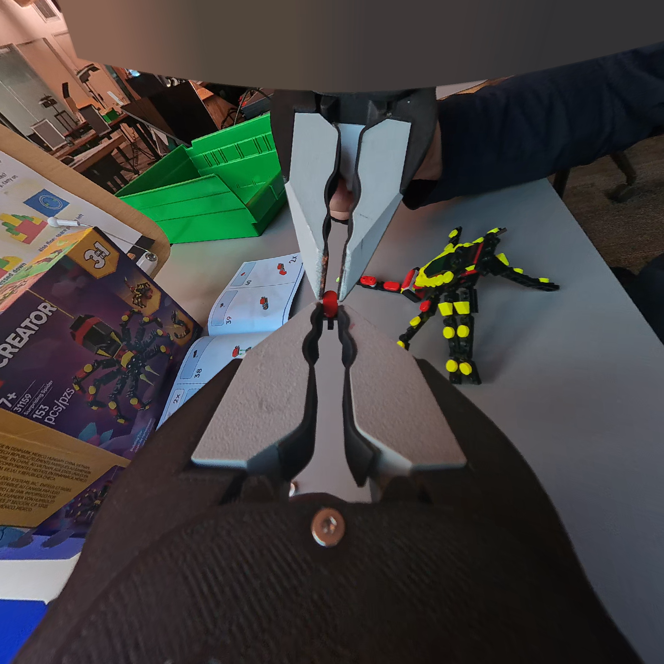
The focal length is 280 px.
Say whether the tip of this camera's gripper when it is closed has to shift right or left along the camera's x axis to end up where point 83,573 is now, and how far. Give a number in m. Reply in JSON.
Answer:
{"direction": "left", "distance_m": 0.042}

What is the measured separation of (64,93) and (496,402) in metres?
7.20

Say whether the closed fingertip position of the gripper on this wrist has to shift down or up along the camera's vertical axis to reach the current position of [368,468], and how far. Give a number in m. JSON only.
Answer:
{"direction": "down", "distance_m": 0.051}

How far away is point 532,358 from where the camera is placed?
187 millimetres

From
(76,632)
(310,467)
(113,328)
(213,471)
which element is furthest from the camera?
(113,328)

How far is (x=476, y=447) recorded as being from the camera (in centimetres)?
6.7

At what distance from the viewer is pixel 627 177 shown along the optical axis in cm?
113.2

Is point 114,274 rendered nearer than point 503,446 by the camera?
No

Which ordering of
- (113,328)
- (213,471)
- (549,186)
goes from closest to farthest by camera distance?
(213,471)
(113,328)
(549,186)

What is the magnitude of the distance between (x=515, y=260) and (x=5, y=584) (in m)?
0.49

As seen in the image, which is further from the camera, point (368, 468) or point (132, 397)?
point (132, 397)

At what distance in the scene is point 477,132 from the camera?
250 millimetres

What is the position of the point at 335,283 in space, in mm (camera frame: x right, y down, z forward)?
(4, -53, 304)

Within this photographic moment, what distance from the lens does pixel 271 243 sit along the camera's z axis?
40.7 cm

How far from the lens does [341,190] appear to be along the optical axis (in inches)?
7.79

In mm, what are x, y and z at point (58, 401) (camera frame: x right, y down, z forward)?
(-187, 48, 191)

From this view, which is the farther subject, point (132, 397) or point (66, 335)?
point (132, 397)

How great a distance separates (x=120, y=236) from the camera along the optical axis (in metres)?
0.34

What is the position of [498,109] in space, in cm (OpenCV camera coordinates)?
(14.8, -19.7, 24.7)

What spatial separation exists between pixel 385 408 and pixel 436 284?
0.15m

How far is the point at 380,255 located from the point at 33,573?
0.40m

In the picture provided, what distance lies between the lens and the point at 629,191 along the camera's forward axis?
1.12 meters

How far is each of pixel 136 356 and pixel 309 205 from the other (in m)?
0.21

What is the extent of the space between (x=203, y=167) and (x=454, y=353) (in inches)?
25.90

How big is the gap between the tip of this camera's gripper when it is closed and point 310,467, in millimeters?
117

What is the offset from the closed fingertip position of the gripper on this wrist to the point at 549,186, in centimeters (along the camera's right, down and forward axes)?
(21.8, -13.2, 12.8)

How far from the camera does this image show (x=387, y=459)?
0.216ft
